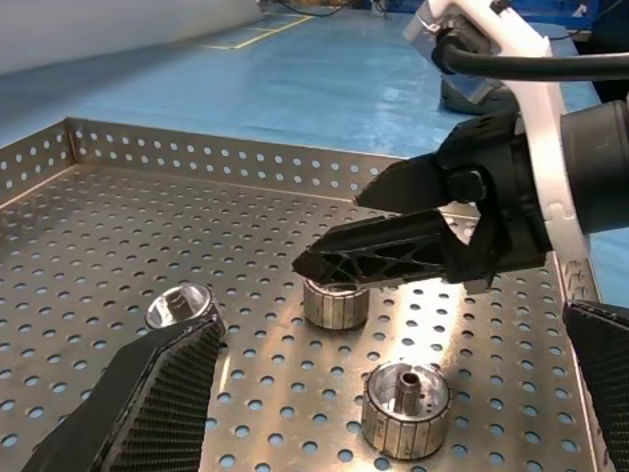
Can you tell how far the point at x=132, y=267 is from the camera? Its depth is about 31.5 centimetres.
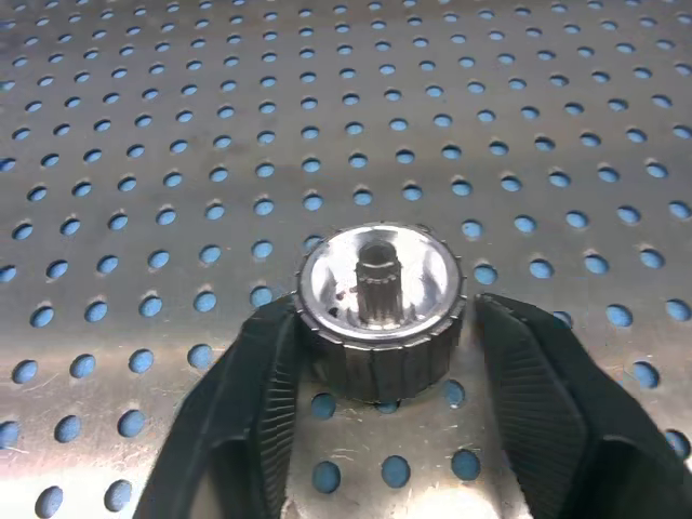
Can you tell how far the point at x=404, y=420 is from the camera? Its depth is about 10.3 centimetres.
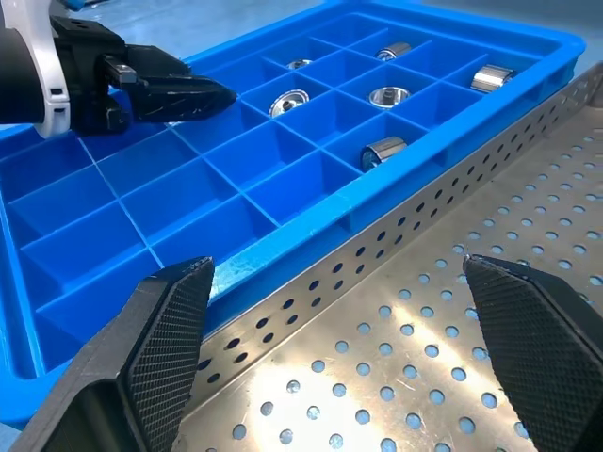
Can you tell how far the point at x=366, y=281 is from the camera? Its depth is about 21.1 centimetres.
